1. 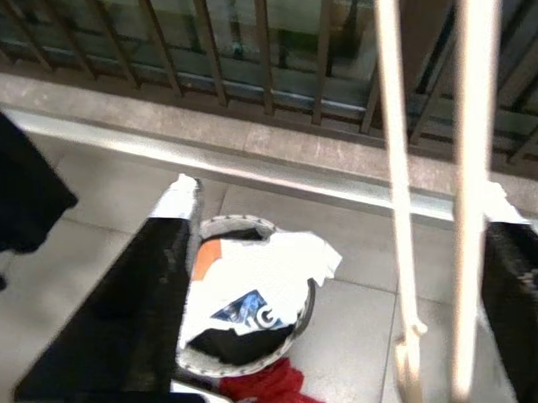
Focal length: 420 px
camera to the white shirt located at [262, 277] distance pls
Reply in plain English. About 964 millimetres from the camera.
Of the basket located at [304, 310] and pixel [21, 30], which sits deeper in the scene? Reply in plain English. Probably pixel [21, 30].
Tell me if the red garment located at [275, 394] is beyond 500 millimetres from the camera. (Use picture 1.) Yes
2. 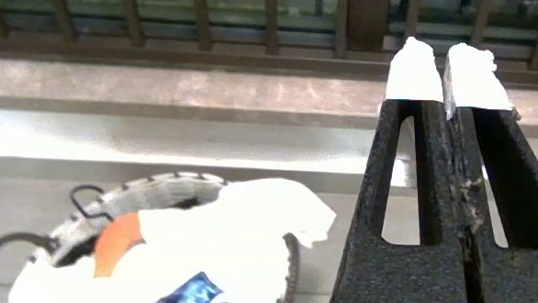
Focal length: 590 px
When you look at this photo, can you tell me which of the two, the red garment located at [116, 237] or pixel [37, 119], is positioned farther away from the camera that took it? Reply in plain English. That's pixel [37, 119].
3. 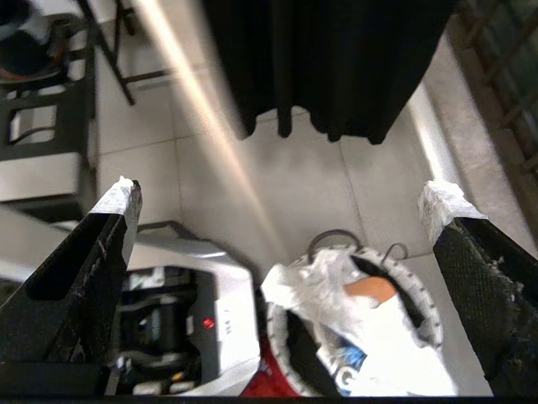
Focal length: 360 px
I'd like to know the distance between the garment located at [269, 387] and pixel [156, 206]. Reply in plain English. Just about 715 millimetres.
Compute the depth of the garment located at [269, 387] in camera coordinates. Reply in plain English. 1021 millimetres.
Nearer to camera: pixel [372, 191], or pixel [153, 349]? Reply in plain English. Pretty sure it's pixel [153, 349].
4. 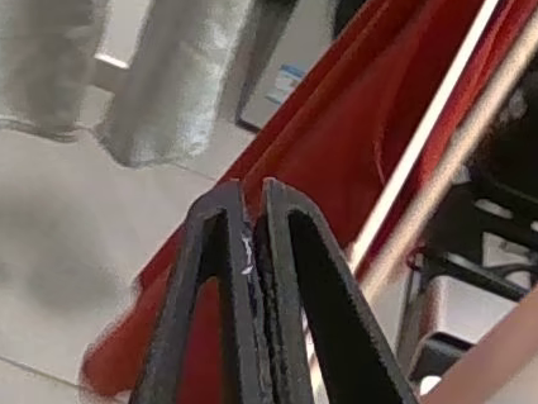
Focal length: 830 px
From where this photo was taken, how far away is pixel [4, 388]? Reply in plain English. The depth is 1285 millimetres.
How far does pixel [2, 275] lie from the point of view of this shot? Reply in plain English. Roughly 1417 millimetres.
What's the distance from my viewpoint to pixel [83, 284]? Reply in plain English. Maybe 1481 millimetres.
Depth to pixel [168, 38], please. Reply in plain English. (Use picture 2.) Its depth is about 1211 millimetres.
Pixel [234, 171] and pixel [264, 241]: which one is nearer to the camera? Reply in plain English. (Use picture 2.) pixel [264, 241]
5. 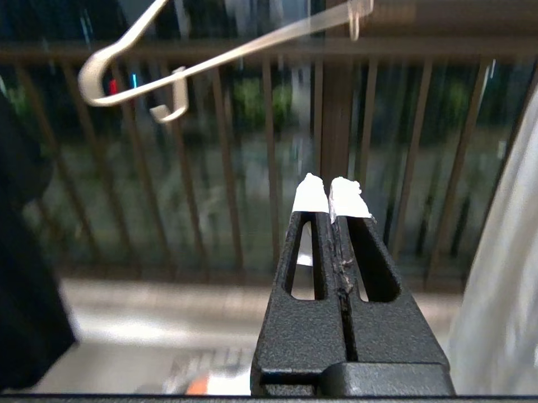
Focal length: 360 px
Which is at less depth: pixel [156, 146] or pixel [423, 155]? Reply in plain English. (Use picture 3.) That's pixel [423, 155].
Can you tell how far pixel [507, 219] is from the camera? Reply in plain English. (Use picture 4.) It's about 680 millimetres away.
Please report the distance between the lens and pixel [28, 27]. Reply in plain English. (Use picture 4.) 1060 millimetres.
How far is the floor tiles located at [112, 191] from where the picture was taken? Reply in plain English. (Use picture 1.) The camera is 1440 millimetres from the floor tiles located at [112, 191].
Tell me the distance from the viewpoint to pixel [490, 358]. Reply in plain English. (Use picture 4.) Depth: 451 millimetres.
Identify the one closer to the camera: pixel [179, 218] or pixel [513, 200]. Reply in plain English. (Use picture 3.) Pixel [513, 200] is closest.
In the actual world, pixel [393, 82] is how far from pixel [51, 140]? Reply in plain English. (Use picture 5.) My estimate is 1008 millimetres.
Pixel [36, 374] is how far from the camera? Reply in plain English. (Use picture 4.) 1325 millimetres.
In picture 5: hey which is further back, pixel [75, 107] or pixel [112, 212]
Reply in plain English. The farther one is pixel [112, 212].
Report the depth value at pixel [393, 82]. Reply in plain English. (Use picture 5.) Roughly 868 millimetres.
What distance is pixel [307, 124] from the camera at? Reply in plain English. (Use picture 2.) 1163 millimetres, roughly.
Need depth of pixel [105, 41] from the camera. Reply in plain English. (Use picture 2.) 1221 millimetres from the camera.
